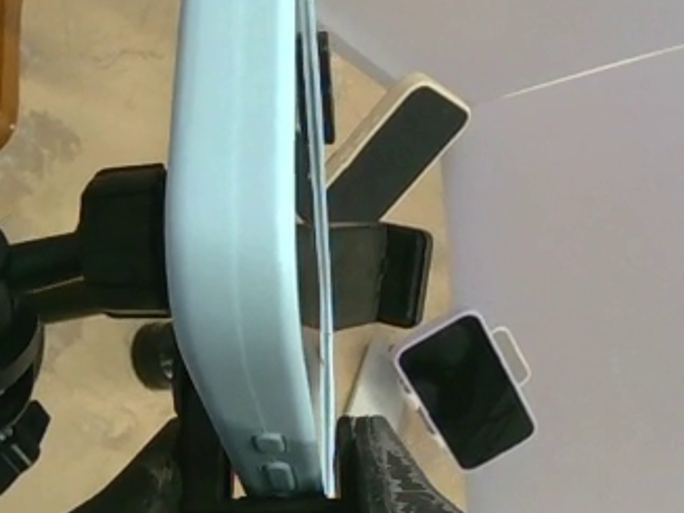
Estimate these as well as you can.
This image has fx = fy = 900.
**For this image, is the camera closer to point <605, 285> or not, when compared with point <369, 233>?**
No.

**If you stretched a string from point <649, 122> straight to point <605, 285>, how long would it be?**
Approximately 17.3 centimeters.

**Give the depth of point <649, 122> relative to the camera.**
Approximately 92.3 centimeters.

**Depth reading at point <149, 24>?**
Approximately 59.0 centimeters.

